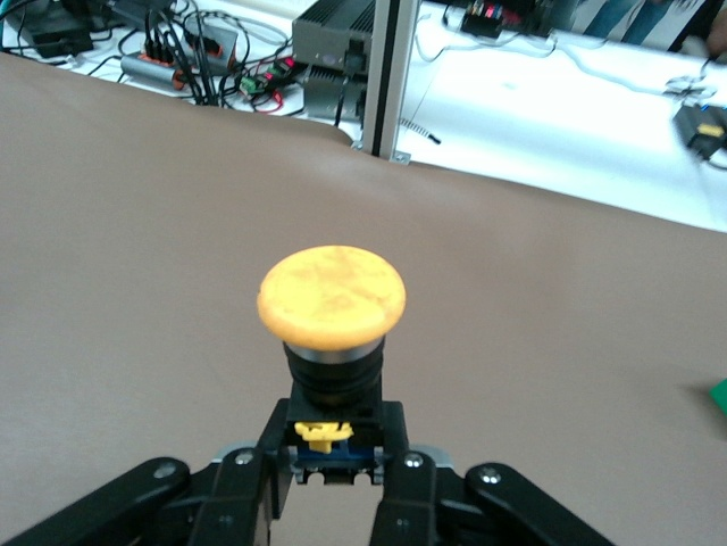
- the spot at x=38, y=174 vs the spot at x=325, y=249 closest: The spot at x=325, y=249.
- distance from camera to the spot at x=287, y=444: 135 mm.
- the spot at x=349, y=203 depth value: 506 mm.
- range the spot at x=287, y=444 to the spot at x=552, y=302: 366 mm.
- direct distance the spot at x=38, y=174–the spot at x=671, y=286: 707 mm.
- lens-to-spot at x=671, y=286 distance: 466 mm.
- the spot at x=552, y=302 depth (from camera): 435 mm.
